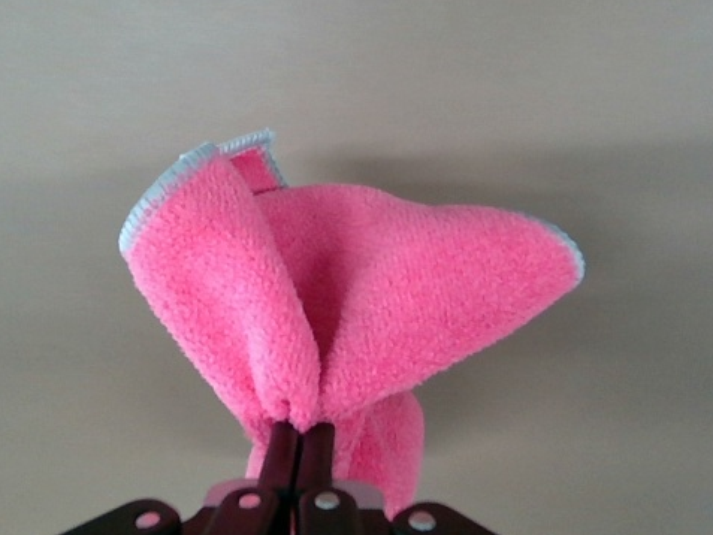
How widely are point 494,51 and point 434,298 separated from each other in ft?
0.598

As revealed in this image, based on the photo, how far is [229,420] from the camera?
0.360 metres

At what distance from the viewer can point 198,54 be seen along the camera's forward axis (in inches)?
11.71

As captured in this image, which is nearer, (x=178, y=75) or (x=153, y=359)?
(x=178, y=75)

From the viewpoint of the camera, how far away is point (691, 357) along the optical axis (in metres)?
0.331

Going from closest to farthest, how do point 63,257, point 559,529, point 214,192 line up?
1. point 214,192
2. point 63,257
3. point 559,529

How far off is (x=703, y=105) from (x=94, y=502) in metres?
0.435

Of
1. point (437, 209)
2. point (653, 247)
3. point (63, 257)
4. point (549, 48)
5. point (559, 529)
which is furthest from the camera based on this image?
point (559, 529)

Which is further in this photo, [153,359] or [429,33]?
[153,359]

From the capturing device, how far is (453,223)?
0.168 m

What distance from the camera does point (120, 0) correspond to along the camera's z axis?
29.2cm

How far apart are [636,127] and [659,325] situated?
0.111 metres

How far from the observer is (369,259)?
167 millimetres

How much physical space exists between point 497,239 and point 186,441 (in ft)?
0.914

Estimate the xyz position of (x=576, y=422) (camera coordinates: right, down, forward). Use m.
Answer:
(0.130, 0.091, 0.347)

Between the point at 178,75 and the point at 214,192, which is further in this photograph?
the point at 178,75

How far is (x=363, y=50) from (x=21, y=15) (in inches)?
7.21

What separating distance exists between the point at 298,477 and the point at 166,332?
236 mm

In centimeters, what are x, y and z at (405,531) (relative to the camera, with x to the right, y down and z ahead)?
(0.9, 4.9, 10.8)

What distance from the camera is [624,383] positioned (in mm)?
338

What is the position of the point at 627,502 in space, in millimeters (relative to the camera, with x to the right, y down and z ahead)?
(166, 144, 361)

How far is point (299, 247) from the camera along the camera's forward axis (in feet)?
0.570

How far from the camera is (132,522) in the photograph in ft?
0.355
